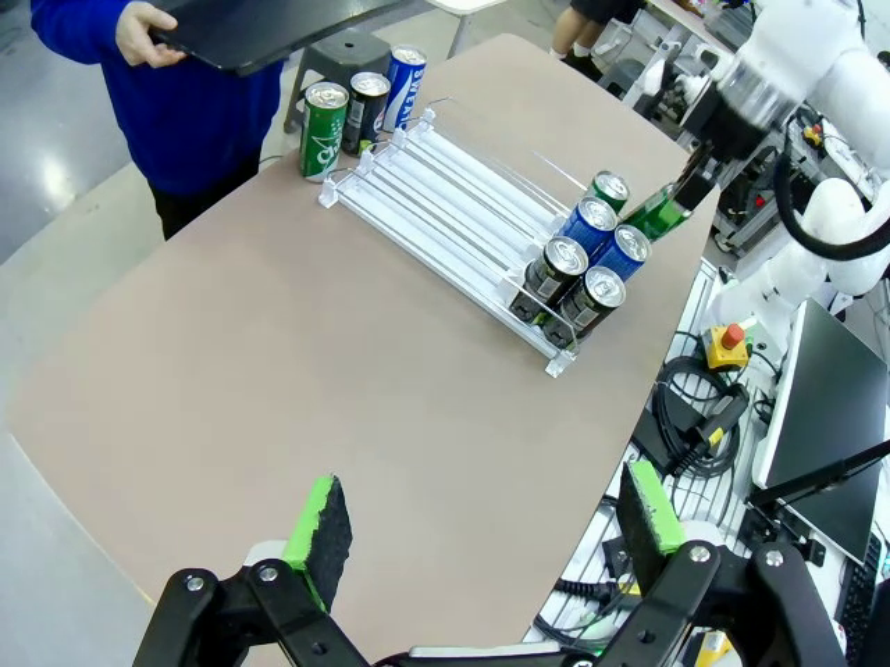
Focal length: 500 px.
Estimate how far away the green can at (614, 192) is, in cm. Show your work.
Real size ≈ 4.9 cm
Endpoints: (593, 178), (626, 200)
Apparent size = √((626 − 593)² + (200 − 178)²) = 40 px
Depth = focal length × real size ÷ apparent size = 500 × 4.9 ÷ 40 = 61.2 cm
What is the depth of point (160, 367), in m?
0.473
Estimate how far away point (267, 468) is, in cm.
46.6
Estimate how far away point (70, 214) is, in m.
1.412
